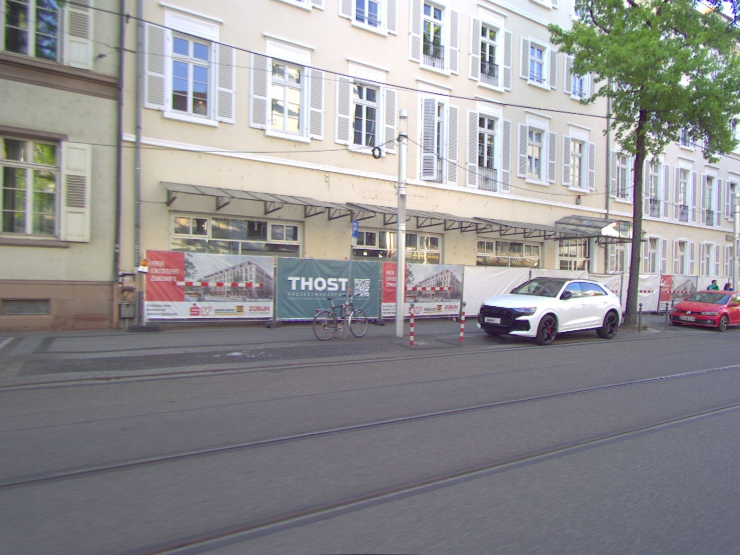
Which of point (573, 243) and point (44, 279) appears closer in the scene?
point (44, 279)

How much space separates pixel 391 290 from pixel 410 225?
2.68 m

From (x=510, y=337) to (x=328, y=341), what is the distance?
5.09 meters

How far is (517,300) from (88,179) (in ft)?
37.2

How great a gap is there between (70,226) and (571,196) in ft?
64.0

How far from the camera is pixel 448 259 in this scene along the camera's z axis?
17403 mm

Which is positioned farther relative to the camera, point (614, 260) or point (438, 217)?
point (614, 260)

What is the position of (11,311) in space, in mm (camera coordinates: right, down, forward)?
(-8412, 773, 10720)

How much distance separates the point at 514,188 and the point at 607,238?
6596 mm

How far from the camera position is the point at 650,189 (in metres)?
24.8

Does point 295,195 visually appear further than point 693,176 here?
No

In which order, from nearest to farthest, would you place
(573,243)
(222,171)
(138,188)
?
(138,188)
(222,171)
(573,243)

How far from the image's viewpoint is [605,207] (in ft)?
73.1

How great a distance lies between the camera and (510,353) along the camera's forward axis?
947 centimetres

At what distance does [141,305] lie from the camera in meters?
11.7

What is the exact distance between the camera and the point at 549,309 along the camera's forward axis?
40.0 feet

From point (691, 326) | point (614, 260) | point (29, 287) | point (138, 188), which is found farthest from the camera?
point (614, 260)

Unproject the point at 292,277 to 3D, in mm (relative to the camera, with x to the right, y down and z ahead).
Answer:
(-2310, -11, 13683)

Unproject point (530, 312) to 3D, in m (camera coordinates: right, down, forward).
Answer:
(4.14, 0.86, 11.68)

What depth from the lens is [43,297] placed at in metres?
11.1

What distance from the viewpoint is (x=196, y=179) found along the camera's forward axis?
1279 centimetres

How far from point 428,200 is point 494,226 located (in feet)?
11.5

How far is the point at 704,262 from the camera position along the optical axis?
2780 cm
